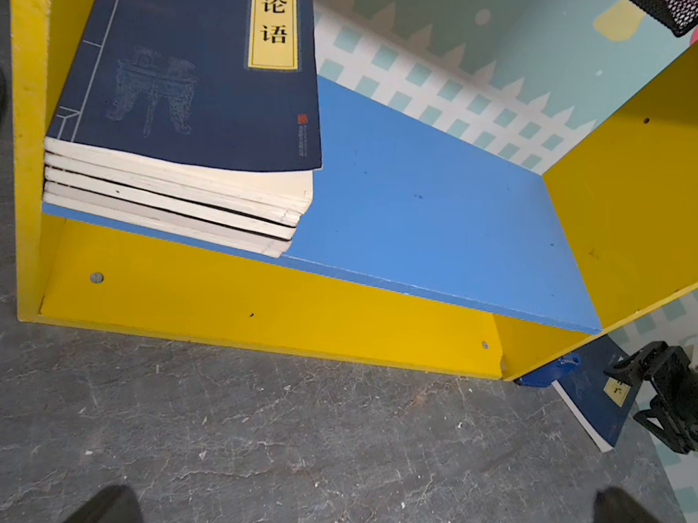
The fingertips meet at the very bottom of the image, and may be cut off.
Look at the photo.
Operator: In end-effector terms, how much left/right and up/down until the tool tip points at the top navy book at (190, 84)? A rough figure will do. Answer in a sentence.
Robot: Aiming the tool tip at the top navy book at (190, 84) without moving forward requires 9 cm to the left and 5 cm up.
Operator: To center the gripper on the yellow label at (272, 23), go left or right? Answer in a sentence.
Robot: To bring the tool in line with the yellow label at (272, 23), nudge it left.
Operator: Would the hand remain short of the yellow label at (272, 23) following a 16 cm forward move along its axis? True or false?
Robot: true
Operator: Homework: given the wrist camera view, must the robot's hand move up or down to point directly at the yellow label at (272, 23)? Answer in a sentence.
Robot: From the wrist cam's viewpoint, getting the tool on the yellow label at (272, 23) means going up.
